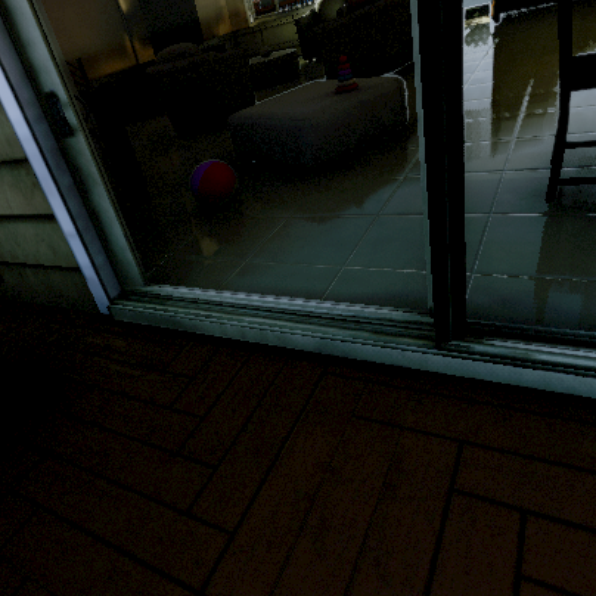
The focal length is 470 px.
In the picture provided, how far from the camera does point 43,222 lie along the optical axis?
6.33 ft

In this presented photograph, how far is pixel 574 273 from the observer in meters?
1.74

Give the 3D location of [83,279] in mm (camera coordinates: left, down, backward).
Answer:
(984, -85, -2045)

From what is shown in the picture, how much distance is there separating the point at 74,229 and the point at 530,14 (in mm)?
7353

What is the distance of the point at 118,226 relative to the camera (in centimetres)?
187

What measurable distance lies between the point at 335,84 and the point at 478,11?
256 inches

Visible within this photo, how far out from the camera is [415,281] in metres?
1.87

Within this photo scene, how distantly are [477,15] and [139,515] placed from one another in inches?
359

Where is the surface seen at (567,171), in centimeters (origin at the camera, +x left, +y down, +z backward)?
(-126, -61, -242)

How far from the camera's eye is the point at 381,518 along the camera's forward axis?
1.10 m

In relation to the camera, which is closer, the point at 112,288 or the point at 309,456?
the point at 309,456

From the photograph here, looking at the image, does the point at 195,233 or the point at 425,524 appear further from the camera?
the point at 195,233

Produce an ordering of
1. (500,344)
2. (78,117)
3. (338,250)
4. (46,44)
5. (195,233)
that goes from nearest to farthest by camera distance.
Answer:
1. (500,344)
2. (46,44)
3. (78,117)
4. (338,250)
5. (195,233)

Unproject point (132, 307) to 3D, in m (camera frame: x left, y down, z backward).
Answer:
(0.73, 0.04, -1.97)

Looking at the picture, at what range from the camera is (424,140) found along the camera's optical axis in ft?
3.98

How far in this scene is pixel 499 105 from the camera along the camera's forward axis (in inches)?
140

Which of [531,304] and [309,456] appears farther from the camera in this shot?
[531,304]

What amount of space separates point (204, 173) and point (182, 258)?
2.07ft

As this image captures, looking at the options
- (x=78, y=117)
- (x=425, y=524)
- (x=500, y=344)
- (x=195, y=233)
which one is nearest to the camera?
(x=425, y=524)

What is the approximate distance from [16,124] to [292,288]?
4.06 ft

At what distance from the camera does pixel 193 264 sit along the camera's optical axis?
2357mm

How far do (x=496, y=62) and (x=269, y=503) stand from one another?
194 inches

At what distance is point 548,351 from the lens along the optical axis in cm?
131
